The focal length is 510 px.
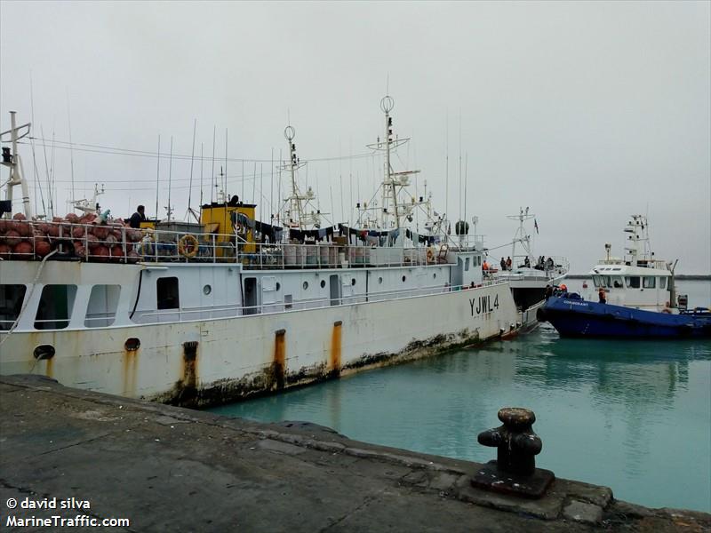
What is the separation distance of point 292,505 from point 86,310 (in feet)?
31.5

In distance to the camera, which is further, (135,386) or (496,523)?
(135,386)

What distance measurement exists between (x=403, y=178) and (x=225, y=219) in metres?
11.5

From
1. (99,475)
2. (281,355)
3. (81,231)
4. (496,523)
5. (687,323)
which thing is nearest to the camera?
(496,523)

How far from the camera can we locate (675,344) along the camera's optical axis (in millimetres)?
28422

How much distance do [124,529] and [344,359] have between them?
45.7 ft

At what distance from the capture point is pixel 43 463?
16.0 ft

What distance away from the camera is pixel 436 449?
11203 millimetres

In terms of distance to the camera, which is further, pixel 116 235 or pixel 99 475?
pixel 116 235

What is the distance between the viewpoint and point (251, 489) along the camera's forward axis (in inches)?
165

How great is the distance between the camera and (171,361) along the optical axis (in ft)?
40.5

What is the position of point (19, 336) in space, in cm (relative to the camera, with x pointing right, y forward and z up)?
(-673, 1024, -140)

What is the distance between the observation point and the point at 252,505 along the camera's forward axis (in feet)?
12.9

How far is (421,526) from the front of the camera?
354 centimetres

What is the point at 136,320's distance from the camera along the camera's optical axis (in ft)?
41.7

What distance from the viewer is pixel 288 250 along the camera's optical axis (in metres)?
16.9

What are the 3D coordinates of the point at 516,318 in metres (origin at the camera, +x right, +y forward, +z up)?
(9.61, 30.42, -3.10)

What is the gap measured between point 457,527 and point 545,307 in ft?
93.4

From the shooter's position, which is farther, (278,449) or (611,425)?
(611,425)

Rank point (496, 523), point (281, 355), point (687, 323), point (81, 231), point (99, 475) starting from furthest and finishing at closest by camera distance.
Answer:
1. point (687, 323)
2. point (281, 355)
3. point (81, 231)
4. point (99, 475)
5. point (496, 523)

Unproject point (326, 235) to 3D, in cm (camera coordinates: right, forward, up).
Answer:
(-123, 2172, 130)

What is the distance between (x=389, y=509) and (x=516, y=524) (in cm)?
90

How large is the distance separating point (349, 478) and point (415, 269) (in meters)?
18.7
